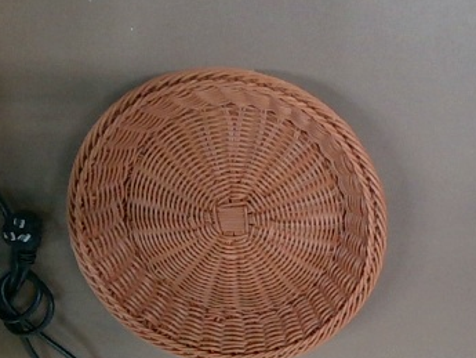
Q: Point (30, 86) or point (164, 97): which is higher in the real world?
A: Point (164, 97).
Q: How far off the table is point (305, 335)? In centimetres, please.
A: 5.4 cm.
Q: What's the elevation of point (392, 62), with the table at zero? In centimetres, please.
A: 0.0 cm.
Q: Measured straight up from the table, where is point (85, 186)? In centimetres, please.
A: 5.3 cm.
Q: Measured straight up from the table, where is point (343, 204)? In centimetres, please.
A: 2.2 cm.
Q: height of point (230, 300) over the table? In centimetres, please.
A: 1.6 cm.
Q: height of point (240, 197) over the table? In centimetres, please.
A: 1.6 cm.
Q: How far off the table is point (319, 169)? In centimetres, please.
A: 1.8 cm.
